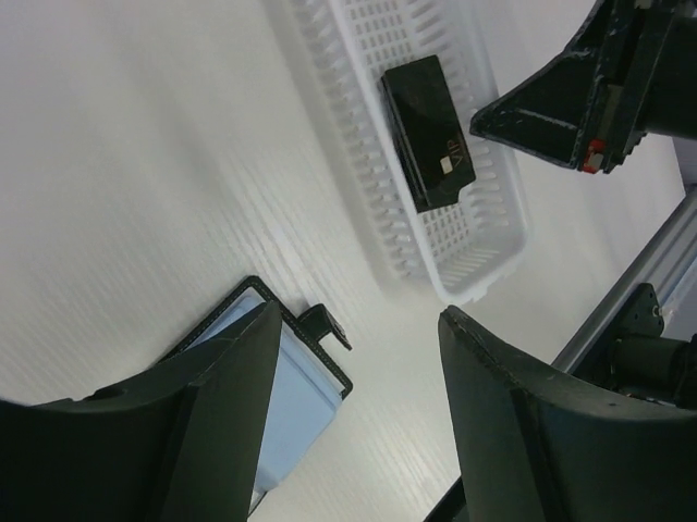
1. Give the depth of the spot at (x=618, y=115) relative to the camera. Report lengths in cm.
about 22.3 cm
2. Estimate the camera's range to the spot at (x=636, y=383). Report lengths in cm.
about 41.3 cm
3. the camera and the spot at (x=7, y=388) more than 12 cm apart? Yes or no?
yes
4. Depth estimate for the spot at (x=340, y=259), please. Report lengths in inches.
about 10.9 in
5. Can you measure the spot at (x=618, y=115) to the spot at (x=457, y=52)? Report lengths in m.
about 0.135 m
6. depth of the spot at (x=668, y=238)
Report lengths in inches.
about 20.5 in
